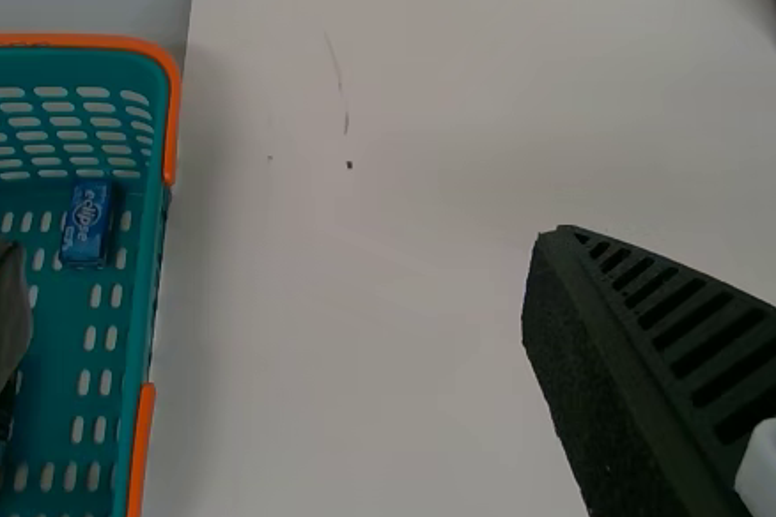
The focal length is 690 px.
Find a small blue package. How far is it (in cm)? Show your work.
Pixel: (89, 209)
Edges: (81, 266), (92, 180)
Size in pixels = sqrt((92 - 81)**2 + (266 - 180)**2) = 87 px
True size ~ 7.9 cm
Distance = focal length * true size / size in pixels = 690 * 7.9 / 87 = 62.7 cm
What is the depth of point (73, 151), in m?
0.598
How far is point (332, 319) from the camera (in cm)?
45.0
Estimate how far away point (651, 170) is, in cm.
50.1
